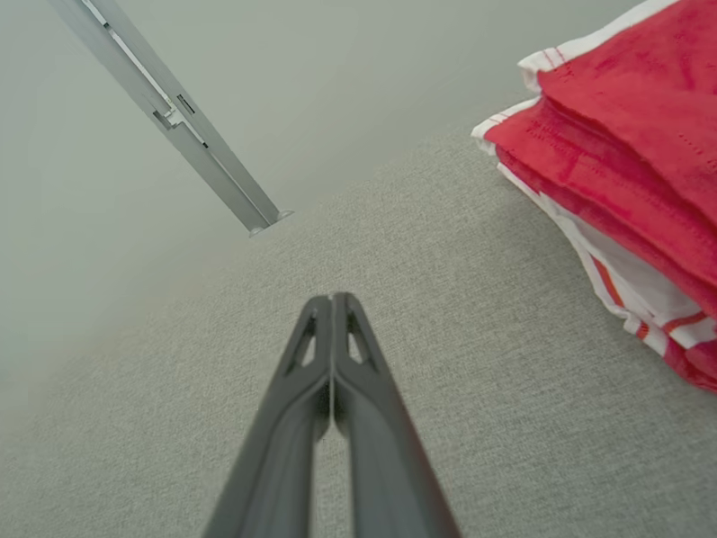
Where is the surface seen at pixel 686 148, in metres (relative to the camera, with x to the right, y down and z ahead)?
(0.108, -0.040, 0.154)

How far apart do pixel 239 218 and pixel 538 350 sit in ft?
2.33

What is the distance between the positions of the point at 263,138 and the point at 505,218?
1.866 ft

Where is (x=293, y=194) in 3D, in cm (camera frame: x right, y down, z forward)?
(-11.9, -13.7, 81.8)

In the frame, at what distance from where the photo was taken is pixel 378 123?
2.483ft

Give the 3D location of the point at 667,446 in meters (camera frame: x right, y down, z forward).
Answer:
(0.109, 0.063, 0.163)

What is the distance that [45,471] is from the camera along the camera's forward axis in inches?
13.52

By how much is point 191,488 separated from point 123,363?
8.13 inches

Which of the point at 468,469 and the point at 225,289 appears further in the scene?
the point at 225,289

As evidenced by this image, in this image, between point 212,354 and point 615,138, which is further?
point 212,354

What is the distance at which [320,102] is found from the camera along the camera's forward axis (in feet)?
2.39

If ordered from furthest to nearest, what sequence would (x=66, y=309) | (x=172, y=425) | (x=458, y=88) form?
(x=66, y=309), (x=458, y=88), (x=172, y=425)

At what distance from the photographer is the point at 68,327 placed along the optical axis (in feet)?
3.08

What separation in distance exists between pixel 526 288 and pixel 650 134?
9.3cm

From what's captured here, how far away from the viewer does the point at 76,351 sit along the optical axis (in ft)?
1.69

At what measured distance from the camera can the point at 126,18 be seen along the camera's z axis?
0.62 metres

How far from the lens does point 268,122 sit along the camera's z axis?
738mm

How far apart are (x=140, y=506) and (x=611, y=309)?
28.0 cm

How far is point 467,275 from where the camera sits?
0.26m

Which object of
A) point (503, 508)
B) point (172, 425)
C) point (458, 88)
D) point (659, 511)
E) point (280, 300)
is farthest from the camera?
point (458, 88)

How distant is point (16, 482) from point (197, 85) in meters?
0.59

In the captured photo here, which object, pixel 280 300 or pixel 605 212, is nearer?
pixel 605 212

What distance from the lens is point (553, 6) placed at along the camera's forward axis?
68.3cm
